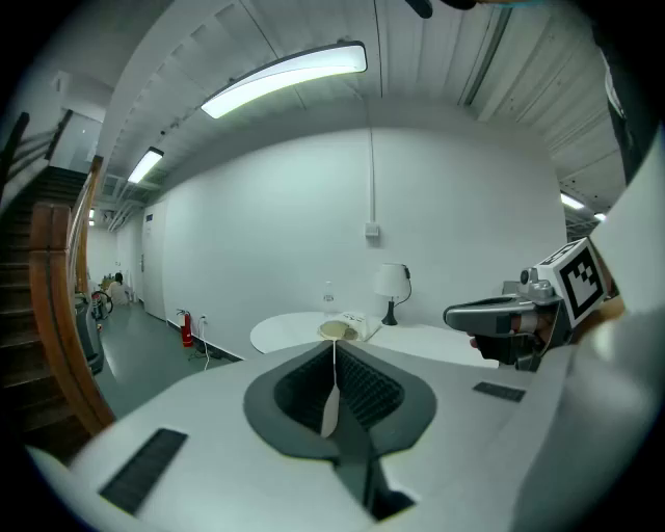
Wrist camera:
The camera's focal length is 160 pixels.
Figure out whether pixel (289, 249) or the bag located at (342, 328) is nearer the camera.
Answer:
the bag located at (342, 328)
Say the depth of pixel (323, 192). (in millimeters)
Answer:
~1084 mm
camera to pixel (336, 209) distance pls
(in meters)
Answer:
~1.068 m
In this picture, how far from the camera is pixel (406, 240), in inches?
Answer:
~38.0 in
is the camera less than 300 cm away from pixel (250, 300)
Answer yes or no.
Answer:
yes
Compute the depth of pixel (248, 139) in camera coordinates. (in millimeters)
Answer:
~1249 mm
